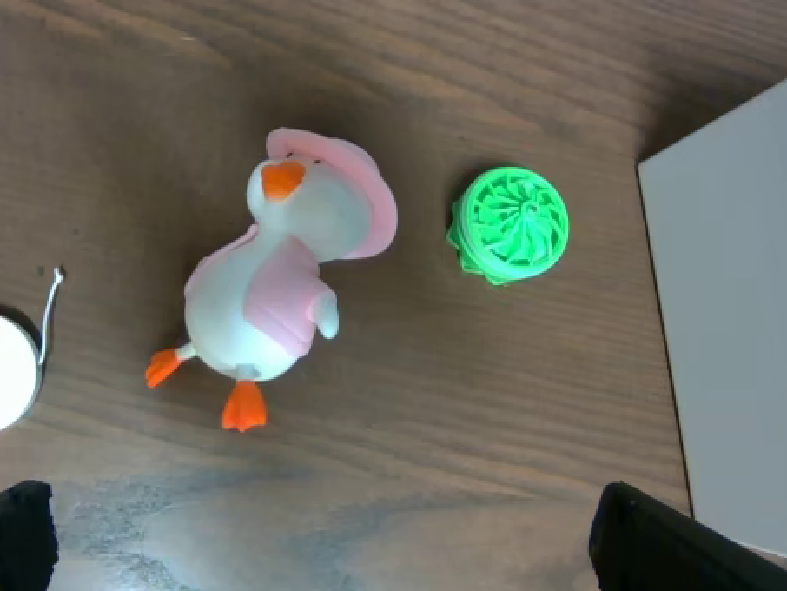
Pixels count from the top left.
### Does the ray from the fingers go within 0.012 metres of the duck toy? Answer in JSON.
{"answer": false}

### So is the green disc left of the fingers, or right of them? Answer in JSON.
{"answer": "right"}

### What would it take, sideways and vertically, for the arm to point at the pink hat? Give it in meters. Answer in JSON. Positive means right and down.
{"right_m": -0.010, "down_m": -0.036}

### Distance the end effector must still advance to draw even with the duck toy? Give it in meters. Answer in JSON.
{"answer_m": 0.115}

